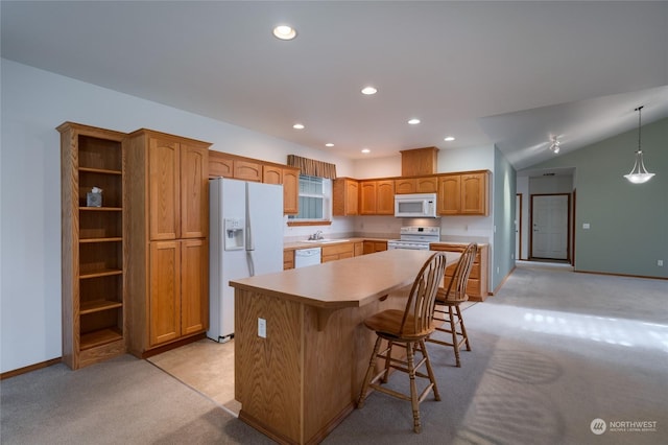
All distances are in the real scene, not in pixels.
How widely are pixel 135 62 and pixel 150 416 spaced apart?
263 centimetres

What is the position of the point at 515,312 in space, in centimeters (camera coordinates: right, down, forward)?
(251, 125, 433)

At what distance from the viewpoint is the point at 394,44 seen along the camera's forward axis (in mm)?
2234

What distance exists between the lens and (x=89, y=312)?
2807mm

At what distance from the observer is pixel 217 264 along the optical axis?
3.24 metres

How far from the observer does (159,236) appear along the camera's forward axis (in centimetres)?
289

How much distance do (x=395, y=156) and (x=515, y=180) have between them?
3.98m

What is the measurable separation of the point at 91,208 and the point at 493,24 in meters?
3.41

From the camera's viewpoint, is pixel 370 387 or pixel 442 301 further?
pixel 442 301

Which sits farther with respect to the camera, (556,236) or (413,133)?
(556,236)

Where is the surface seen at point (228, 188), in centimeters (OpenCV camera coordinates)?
(-111, -36, 327)

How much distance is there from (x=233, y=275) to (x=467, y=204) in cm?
384

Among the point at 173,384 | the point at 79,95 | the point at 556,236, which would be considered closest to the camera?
the point at 173,384

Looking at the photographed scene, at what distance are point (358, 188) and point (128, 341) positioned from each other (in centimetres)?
460

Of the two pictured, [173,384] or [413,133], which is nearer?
[173,384]

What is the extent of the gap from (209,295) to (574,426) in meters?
3.21

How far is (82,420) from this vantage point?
6.49 feet

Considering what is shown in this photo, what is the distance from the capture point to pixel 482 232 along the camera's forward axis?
534 cm

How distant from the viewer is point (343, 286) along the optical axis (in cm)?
180

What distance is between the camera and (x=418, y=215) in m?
5.54

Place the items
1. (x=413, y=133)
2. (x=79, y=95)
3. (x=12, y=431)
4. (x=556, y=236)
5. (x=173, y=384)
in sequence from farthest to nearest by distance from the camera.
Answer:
(x=556, y=236), (x=413, y=133), (x=79, y=95), (x=173, y=384), (x=12, y=431)

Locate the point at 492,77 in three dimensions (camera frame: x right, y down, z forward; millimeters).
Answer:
(1401, -1281, 2764)

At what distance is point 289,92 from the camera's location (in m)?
3.10
